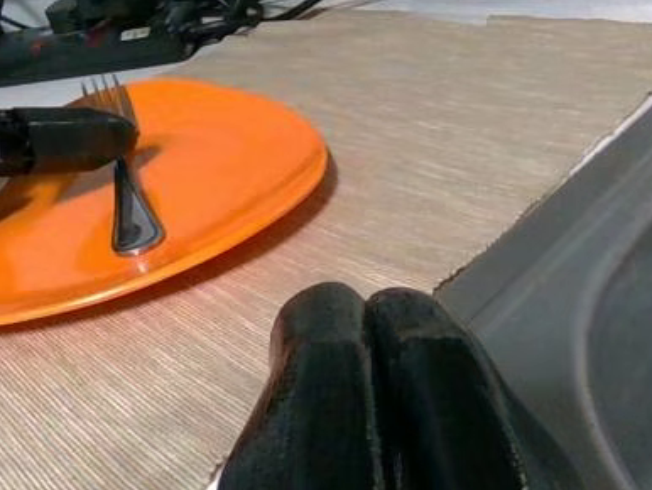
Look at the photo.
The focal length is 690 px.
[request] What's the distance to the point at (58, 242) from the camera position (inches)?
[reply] Depth: 11.1 inches.
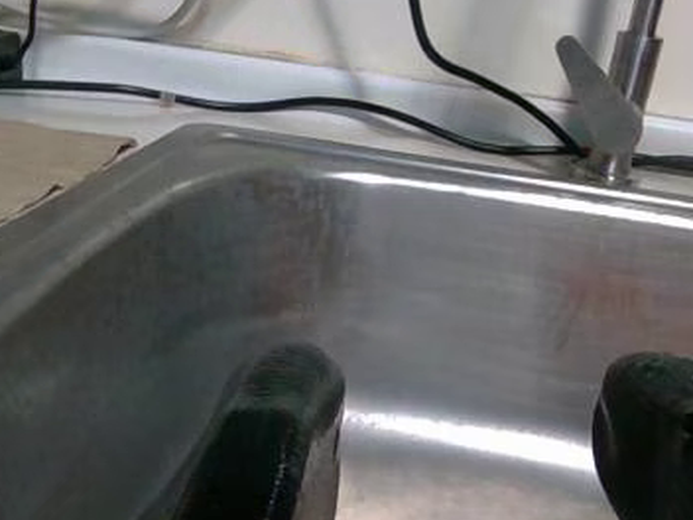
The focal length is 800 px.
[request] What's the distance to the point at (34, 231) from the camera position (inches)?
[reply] Depth: 12.3 inches.
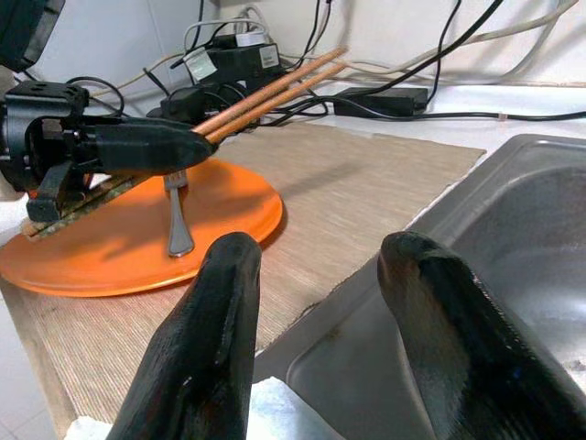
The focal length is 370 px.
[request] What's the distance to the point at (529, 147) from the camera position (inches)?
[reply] Depth: 14.9 inches.
